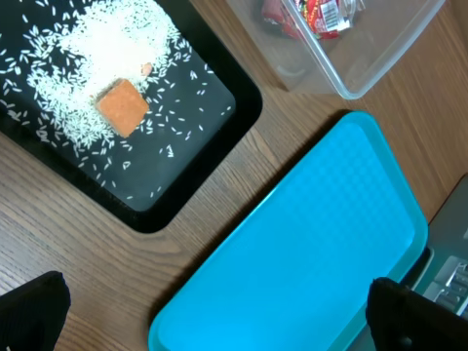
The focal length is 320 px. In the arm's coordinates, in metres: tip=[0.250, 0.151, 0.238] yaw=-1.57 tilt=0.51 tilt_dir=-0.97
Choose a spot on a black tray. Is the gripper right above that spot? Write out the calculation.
Black tray: pixel (144, 190)
Going straight down, the gripper lands at: (114, 169)
Error right in the picture ≈ 0.029 m
Error up in the picture ≈ -0.025 m
Picture right, in the arm's axes = (cos(yaw), sin(yaw)) = (cos(-1.57), sin(-1.57)) = (0.001, -1.000)
Picture up, in the arm's axes = (-sin(yaw), cos(yaw)) = (1.000, 0.001)
Move = error right × picture right + error up × picture up = 0.029 × (0.001, -1.000) + (-0.025) × (1.000, 0.001) = (-0.025, -0.029) m
New position = tip + move = (0.250, 0.151) + (-0.025, -0.029) = (0.225, 0.122) m
Distance to move = √((-0.025)² + (-0.029)²) = 0.038 m
Lined up (within 0.02 m)? 0.038 ≥ 0.02, so no
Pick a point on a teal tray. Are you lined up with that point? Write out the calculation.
Teal tray: pixel (332, 233)
Going straight down, the gripper lands at: (114, 169)
Error right in the picture ≈ 0.294 m
Error up in the picture ≈ -0.110 m
Picture right, in the arm's axes = (cos(yaw), sin(yaw)) = (cos(-1.57), sin(-1.57)) = (0.001, -1.000)
Picture up, in the arm's axes = (-sin(yaw), cos(yaw)) = (1.000, 0.001)
Move = error right × picture right + error up × picture up = 0.294 × (0.001, -1.000) + (-0.110) × (1.000, 0.001) = (-0.110, -0.294) m
New position = tip + move = (0.250, 0.151) + (-0.110, -0.294) = (0.140, -0.143) m
Distance to move = √((-0.110)² + (-0.294)²) = 0.314 m
Lined up (within 0.02 m)? 0.314 ≥ 0.02, so no
